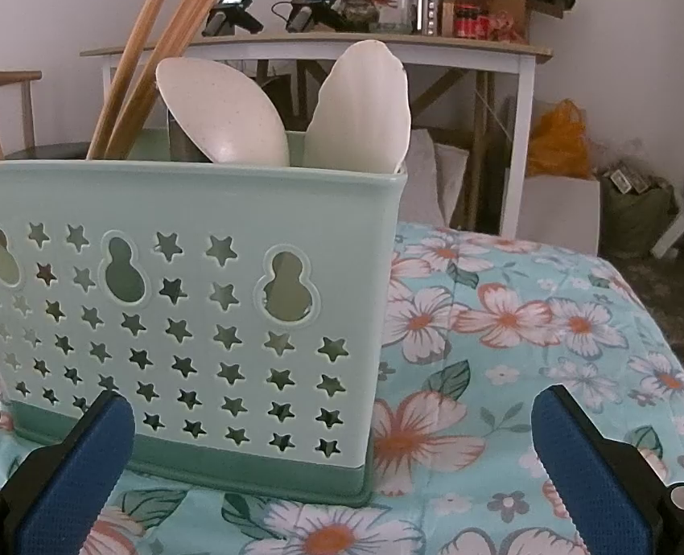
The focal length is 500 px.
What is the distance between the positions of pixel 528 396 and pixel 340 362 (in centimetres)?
12.6

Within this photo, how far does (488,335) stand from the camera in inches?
11.46

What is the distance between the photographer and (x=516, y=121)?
908mm

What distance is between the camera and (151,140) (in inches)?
7.52

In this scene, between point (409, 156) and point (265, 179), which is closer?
point (265, 179)

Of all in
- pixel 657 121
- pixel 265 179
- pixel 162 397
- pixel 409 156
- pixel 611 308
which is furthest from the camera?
pixel 657 121

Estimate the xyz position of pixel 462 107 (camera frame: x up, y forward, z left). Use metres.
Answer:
(0.693, 1.899, -0.495)

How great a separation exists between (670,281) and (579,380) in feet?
5.818

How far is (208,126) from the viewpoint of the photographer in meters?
0.137

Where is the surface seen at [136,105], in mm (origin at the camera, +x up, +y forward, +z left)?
(68, 176, 82)

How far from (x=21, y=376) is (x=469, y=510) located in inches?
8.11

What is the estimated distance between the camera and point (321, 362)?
6.50 inches

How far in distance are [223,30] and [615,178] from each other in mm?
1533

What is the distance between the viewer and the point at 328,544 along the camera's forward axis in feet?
0.563

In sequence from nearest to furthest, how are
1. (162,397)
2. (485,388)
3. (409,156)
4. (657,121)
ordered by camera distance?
(162,397) < (485,388) < (409,156) < (657,121)

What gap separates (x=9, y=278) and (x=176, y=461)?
0.104 metres

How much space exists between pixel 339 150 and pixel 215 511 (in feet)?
0.482

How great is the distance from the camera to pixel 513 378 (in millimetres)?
254

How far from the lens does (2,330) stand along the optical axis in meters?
0.183

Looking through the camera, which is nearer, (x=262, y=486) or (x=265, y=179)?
(x=265, y=179)

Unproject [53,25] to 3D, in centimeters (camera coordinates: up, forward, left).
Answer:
(95.6, 147.5, 110.5)

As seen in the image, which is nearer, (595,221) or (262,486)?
(262,486)

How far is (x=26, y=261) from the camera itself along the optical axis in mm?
160
